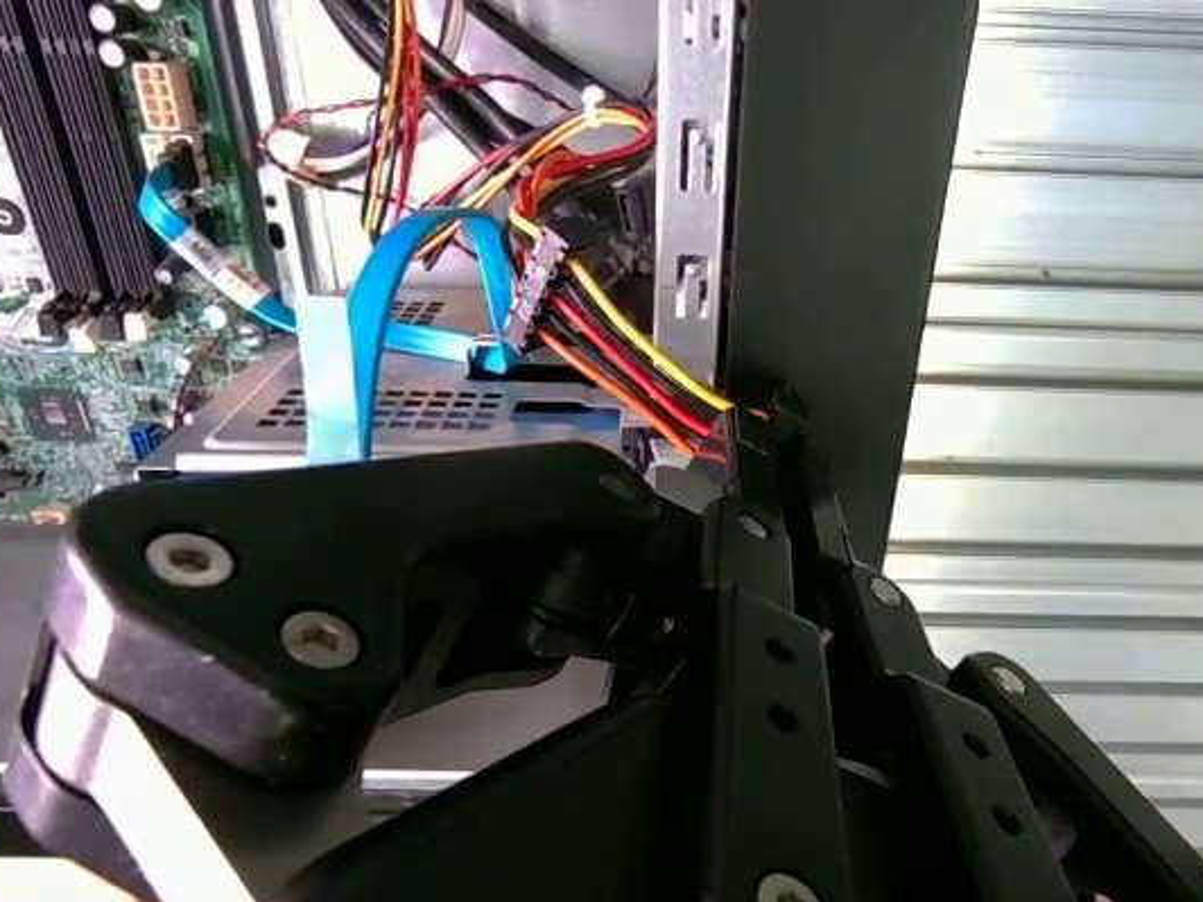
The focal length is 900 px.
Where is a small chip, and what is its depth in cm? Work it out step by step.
Pixel: (59, 417)
Edge pixels: (26, 414), (89, 414)
Size in the image = 89 - 26 = 63 px
Physical size ≈ 2.4 cm
Distance from the camera = focal length · physical size / size in the image = 900 · 2.4 / 63 = 34.3 cm
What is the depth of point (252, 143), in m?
0.293
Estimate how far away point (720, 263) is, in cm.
16.0
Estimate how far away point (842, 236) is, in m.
0.154
